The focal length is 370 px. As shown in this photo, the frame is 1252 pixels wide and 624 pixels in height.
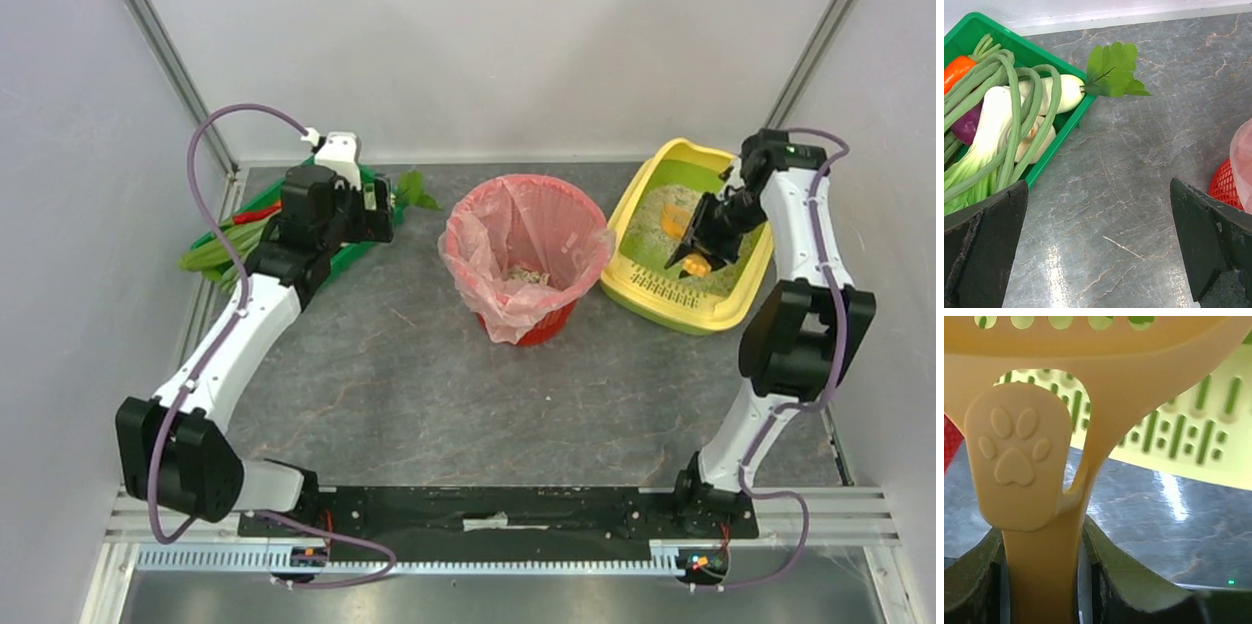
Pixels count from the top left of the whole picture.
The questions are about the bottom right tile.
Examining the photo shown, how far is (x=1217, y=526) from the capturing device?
14.26 inches

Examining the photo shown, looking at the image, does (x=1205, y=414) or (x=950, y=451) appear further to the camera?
(x=950, y=451)

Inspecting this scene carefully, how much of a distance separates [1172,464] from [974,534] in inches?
16.44

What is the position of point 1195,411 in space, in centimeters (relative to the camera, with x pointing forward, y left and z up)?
(17.2, -4.3, 2.6)

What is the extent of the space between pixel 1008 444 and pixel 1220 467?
135 millimetres

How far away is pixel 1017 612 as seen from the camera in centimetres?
9.9

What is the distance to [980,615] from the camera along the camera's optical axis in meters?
0.065

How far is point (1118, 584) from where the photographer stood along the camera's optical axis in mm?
80

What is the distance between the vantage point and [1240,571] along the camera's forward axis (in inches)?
15.80

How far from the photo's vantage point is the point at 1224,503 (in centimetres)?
33.8

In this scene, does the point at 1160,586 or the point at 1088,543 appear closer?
the point at 1160,586

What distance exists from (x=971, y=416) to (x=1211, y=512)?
0.309 metres

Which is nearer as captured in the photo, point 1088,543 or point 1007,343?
point 1007,343

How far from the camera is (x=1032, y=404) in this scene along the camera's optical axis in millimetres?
74

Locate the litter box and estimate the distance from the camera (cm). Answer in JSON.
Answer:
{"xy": [1242, 433], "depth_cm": 17.2}

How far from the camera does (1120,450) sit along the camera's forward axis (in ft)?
0.635

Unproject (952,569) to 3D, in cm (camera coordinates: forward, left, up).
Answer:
(8.7, 3.6, -2.5)

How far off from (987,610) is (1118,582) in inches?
1.12
